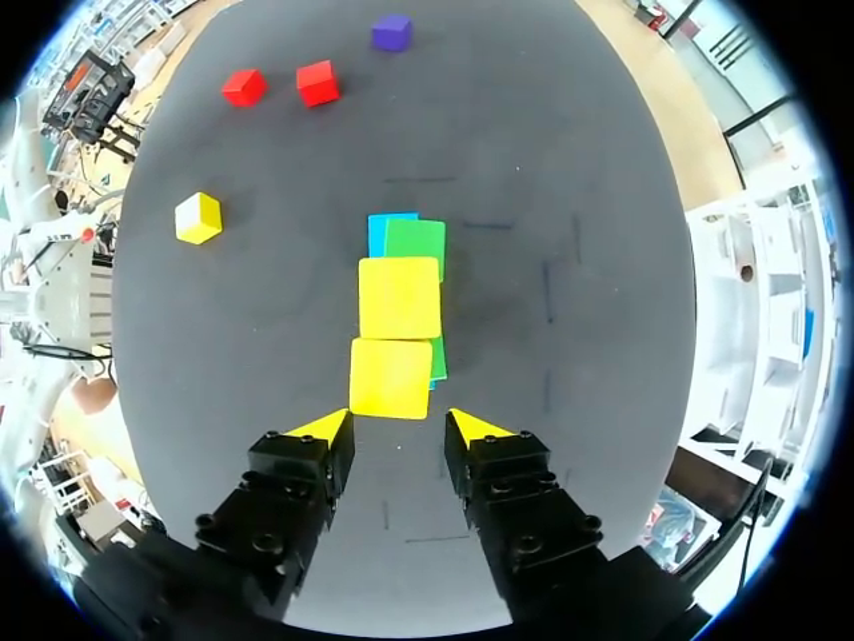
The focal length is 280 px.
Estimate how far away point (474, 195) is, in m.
0.190
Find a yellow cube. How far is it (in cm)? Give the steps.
Pixel: (390, 370)
Opposite edges: (351, 377), (428, 380)
Apparent span = √((428 - 351)² + (380 - 377)²) = 77 px
True span ≈ 2.9 cm
Depth = focal length · true span / apparent span = 280 · 2.9 / 77 = 10.5 cm
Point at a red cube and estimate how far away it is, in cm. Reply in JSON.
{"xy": [315, 79], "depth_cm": 16.3}
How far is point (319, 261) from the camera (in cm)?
19.2
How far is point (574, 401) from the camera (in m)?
0.190
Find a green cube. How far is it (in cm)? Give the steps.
Pixel: (410, 239)
Opposite edges: (386, 248), (445, 250)
Apparent span = √((445 - 386)² + (250 - 248)²) = 59 px
True span ≈ 2.8 cm
Depth = focal length · true span / apparent span = 280 · 2.8 / 59 = 13.3 cm
